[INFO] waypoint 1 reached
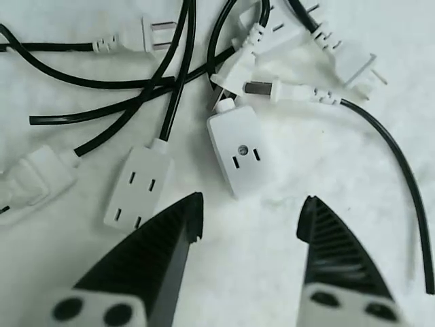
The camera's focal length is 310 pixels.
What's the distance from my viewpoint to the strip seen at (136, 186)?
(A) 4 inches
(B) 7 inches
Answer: (B)
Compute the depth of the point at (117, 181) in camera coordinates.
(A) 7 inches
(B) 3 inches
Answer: (A)
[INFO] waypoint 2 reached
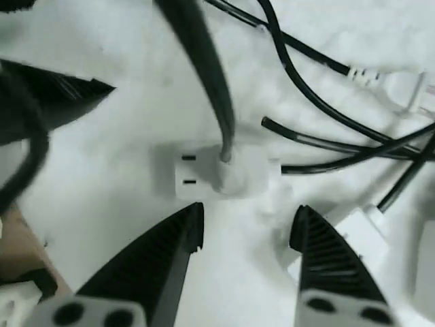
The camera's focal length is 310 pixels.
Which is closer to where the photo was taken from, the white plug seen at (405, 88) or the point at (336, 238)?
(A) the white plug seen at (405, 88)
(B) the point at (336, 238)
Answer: (B)
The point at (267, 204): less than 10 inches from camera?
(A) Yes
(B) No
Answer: (A)
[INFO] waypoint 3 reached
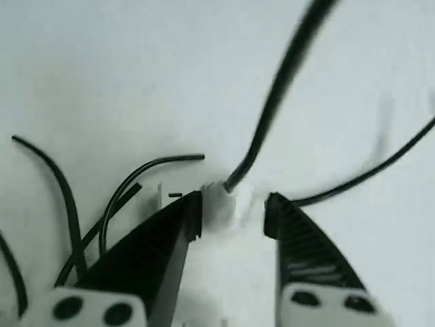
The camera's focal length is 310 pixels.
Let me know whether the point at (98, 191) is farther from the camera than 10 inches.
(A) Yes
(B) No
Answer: (B)
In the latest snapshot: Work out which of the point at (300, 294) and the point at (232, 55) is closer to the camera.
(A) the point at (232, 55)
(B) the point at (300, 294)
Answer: (B)
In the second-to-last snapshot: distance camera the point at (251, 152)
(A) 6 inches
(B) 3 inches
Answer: (A)
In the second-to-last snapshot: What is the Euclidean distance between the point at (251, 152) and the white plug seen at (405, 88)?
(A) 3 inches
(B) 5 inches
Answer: (A)
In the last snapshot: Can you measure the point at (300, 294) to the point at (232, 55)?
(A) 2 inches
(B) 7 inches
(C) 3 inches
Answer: (B)
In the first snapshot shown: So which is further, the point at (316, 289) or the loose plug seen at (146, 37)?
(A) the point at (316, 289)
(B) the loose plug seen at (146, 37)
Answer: (B)
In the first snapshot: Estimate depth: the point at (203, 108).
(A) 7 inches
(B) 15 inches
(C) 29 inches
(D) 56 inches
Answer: (A)
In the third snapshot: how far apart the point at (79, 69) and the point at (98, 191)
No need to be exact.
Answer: 3 inches.
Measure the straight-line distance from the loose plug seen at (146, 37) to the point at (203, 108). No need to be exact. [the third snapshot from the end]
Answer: 2 inches.
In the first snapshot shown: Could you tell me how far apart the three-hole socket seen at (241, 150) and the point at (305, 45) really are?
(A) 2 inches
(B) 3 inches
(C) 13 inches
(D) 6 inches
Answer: (B)
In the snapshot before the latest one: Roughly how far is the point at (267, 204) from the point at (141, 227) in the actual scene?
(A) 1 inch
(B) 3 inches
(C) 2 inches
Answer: (B)
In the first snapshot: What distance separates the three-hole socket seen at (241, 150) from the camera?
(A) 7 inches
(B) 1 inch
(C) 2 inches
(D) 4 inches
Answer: (A)
